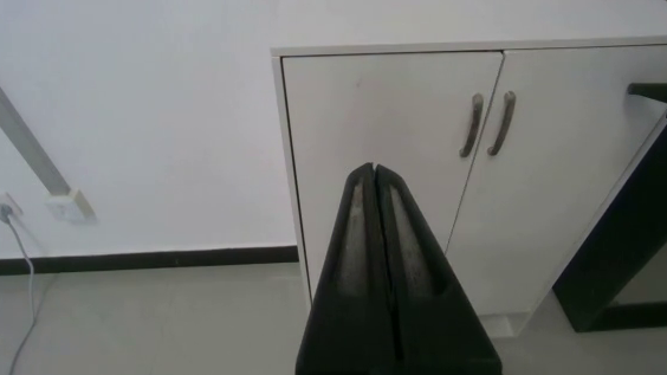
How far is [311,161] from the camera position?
0.467 m

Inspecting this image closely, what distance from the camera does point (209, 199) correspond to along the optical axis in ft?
2.852

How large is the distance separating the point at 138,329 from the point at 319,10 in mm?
844

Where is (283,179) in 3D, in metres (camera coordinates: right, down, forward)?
(-0.107, -0.017, 0.835)

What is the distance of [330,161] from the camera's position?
0.469 m

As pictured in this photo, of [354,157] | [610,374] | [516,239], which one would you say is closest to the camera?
[354,157]

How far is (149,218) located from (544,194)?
0.811 meters

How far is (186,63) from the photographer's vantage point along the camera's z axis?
2.145 feet

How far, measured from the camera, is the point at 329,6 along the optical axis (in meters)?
0.436

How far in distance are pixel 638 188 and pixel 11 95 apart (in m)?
1.112

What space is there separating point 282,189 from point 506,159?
0.495 meters

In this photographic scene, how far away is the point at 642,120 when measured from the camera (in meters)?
0.462

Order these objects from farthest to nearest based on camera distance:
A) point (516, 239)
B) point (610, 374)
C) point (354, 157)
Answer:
point (610, 374) > point (516, 239) > point (354, 157)

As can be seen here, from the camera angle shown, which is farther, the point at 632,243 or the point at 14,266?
the point at 14,266

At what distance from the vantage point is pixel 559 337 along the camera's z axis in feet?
2.930

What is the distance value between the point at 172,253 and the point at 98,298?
0.208 m

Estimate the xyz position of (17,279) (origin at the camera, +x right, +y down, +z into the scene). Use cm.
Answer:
(-81.5, 23.8, 101.3)

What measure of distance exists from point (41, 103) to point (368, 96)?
0.619 m

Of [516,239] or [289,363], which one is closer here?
[516,239]

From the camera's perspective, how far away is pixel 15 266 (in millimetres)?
1005

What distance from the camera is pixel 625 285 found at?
71.1 centimetres

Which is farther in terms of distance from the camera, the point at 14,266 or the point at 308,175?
the point at 14,266

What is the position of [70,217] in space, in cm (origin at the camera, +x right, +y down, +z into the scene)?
(-57.7, 6.5, 86.2)
